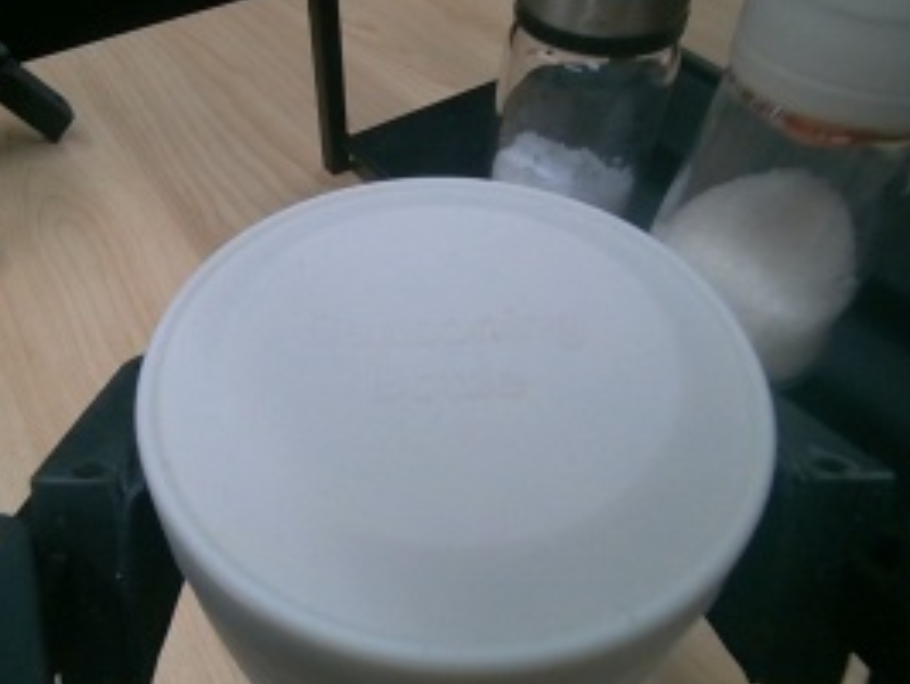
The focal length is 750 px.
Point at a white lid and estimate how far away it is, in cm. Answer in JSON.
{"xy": [456, 401], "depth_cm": 7.3}
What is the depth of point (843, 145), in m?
0.17
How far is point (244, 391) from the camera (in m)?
0.07
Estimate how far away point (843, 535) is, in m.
0.07
